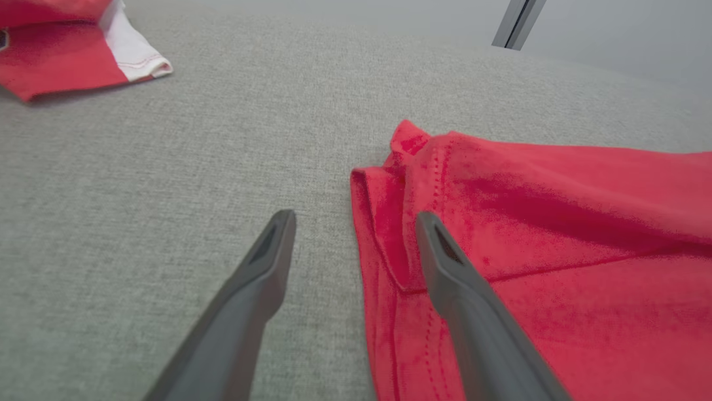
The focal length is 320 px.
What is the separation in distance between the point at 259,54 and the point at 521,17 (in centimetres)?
58.1

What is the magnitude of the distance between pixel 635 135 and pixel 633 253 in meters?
0.132

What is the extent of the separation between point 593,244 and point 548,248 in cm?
2.4

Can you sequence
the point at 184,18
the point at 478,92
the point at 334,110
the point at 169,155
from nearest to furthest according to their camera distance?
the point at 169,155, the point at 334,110, the point at 478,92, the point at 184,18

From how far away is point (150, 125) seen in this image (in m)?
0.172

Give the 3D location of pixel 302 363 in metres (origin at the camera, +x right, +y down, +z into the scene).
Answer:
(-0.018, 0.054, 0.107)

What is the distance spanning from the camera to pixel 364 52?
10.59 inches

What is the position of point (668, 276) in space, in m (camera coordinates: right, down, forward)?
(0.140, 0.034, 0.134)

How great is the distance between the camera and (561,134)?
0.699 feet

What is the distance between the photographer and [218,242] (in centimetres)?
13.0

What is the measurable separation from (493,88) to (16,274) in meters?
0.289

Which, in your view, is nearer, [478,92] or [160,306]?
[160,306]

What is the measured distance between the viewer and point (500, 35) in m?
0.621

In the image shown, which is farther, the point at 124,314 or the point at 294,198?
the point at 294,198

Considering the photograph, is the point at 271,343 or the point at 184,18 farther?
the point at 184,18

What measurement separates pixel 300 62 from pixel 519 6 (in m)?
0.554

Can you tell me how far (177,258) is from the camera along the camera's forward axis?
0.124 m

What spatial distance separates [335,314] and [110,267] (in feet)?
0.278

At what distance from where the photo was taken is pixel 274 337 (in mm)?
111

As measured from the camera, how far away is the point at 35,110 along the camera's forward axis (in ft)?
0.560

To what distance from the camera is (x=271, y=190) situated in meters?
0.151

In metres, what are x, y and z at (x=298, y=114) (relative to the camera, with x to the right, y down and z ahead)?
(-0.034, -0.051, 0.192)

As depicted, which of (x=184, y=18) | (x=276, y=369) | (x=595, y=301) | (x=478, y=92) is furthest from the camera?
(x=184, y=18)
